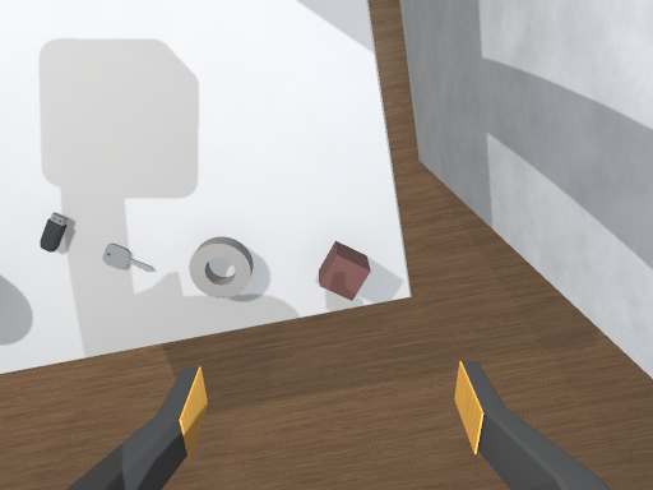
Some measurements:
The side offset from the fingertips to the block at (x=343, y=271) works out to 0.02 m right.
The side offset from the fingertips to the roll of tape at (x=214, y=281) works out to 0.12 m left.
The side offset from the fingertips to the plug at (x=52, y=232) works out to 0.28 m left.
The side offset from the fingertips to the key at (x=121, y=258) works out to 0.22 m left.
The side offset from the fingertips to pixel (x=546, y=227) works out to 0.24 m right.
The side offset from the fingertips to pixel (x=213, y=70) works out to 0.10 m left.
